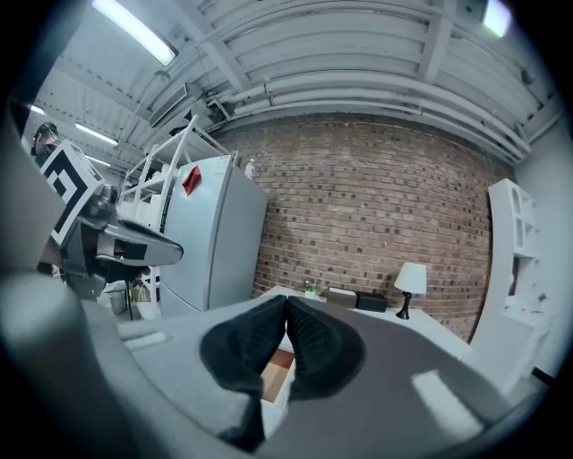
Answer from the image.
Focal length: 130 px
viewer distance to point (354, 197) ... 102.9 cm
viewer distance to point (312, 253) ... 107.8 cm
viewer distance to point (371, 186) ... 99.4 cm
viewer distance to point (288, 212) ... 118.8 cm
viewer distance to point (193, 232) ... 66.5 cm
viewer distance to point (186, 276) ... 64.8 cm
